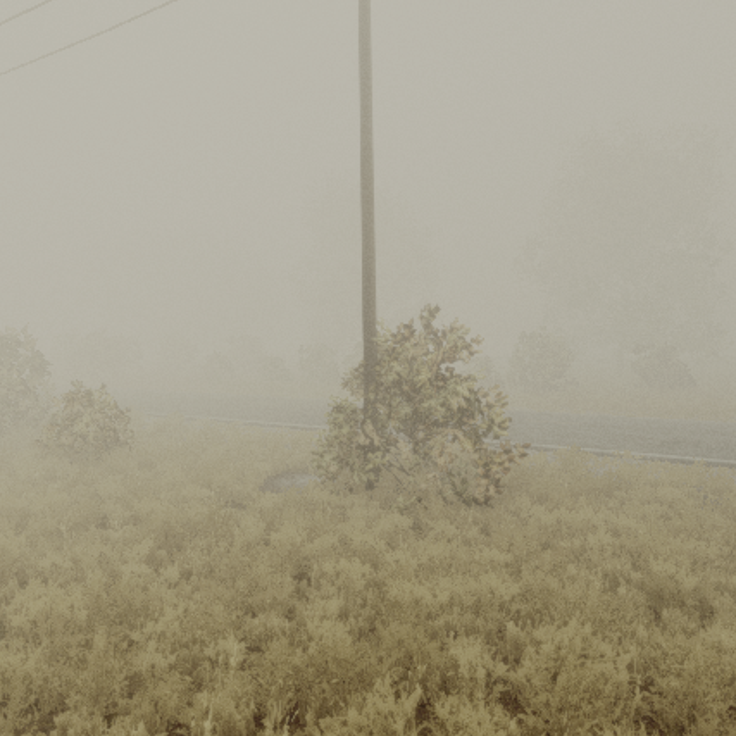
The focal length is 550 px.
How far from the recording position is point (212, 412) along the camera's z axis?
21268 mm

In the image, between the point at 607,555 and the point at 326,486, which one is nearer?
the point at 607,555

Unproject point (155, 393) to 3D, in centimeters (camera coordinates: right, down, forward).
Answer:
(-1086, 129, 2769)

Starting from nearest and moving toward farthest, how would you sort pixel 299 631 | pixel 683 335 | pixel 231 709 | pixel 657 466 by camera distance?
pixel 231 709
pixel 299 631
pixel 657 466
pixel 683 335

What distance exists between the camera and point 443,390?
9.92 m

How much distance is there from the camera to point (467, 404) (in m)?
9.78

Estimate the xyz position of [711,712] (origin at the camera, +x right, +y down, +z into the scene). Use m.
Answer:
(2.67, 2.69, 4.50)

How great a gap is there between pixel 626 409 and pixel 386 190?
112 feet

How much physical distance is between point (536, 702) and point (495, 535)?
12.9 ft

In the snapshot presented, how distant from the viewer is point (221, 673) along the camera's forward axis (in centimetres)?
532

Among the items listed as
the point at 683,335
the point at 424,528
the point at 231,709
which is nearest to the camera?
the point at 231,709

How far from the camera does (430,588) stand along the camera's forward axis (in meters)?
6.44

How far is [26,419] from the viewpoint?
17232 mm

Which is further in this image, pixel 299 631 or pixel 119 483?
pixel 119 483

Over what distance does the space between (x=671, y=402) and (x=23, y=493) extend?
24385mm

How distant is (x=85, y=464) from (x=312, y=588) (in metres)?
8.41

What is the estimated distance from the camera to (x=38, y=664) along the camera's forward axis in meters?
4.58

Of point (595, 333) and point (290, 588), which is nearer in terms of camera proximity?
point (290, 588)

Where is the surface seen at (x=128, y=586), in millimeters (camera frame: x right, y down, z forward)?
(-2651, 2405, 6023)
